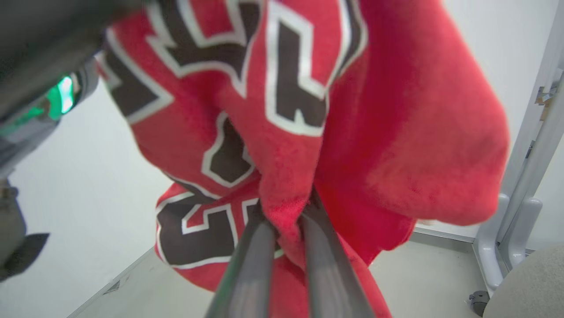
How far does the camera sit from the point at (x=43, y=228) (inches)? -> 17.3 inches
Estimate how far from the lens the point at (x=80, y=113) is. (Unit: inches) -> 18.7 inches
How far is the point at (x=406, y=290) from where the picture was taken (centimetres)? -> 53.7 centimetres
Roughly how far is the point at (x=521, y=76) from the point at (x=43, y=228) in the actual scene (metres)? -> 1.046 metres
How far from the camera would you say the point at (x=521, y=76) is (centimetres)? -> 40.0 centimetres
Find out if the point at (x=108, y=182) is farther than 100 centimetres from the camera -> no
